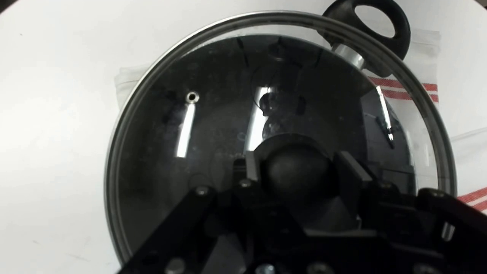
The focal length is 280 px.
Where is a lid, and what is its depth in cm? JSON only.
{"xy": [252, 84], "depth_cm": 22.2}
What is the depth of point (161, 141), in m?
0.216
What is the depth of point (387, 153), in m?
0.224
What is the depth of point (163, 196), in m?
0.214
